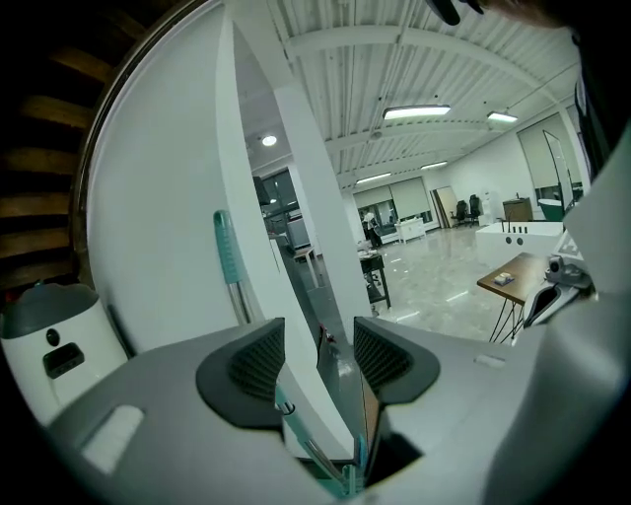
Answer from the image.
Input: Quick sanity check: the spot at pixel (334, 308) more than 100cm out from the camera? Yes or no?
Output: Yes
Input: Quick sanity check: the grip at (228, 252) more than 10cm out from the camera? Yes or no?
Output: Yes
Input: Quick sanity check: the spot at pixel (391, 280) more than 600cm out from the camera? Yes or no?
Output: No
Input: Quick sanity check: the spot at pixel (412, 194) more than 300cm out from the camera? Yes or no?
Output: Yes
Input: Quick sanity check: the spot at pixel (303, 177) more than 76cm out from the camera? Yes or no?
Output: Yes
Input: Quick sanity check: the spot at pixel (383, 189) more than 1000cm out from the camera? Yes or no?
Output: No
